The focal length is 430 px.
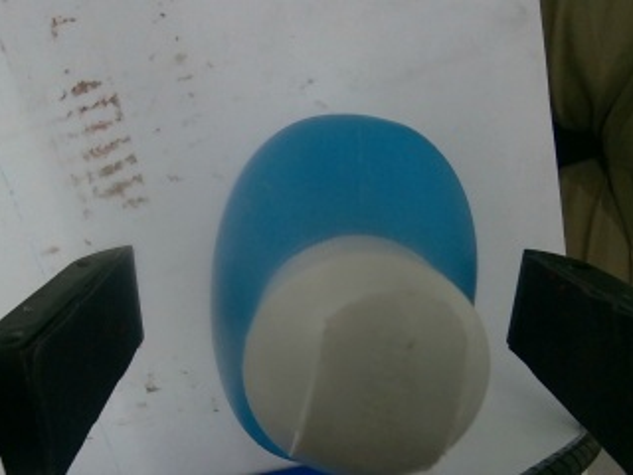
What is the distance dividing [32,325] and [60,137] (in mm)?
204

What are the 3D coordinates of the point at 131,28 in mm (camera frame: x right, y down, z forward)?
(-97, -110, 217)

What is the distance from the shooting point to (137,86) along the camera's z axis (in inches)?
8.77

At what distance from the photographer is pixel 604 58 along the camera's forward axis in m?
0.353

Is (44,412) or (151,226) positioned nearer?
(44,412)

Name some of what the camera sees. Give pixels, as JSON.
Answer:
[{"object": "bottle", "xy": [337, 228]}]

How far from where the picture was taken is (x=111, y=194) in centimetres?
23.3

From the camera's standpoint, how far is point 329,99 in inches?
9.11

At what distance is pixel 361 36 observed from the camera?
22.6cm

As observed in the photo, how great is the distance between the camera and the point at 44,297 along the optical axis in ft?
0.228

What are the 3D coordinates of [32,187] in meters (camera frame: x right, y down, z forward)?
(-0.161, -0.029, 0.229)

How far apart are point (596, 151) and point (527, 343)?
1.248 ft

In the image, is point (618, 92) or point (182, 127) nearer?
point (182, 127)

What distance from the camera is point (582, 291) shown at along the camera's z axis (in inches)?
3.15

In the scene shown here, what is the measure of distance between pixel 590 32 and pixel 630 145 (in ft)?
0.320

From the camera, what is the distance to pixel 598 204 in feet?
1.287

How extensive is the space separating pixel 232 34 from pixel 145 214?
108 mm

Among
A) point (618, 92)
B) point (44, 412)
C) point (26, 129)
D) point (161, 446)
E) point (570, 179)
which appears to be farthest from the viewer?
point (570, 179)
